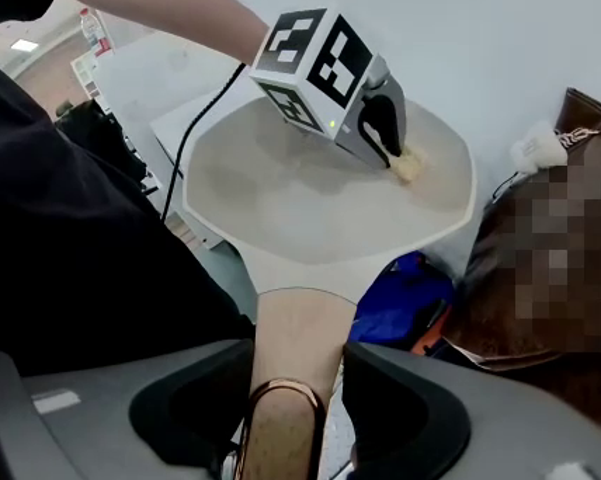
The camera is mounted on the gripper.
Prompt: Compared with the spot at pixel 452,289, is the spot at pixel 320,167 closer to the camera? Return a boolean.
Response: True

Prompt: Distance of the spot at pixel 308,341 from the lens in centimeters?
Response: Looks like 9.6 centimetres.

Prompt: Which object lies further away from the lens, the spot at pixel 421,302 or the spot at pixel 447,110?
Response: My answer is the spot at pixel 421,302.

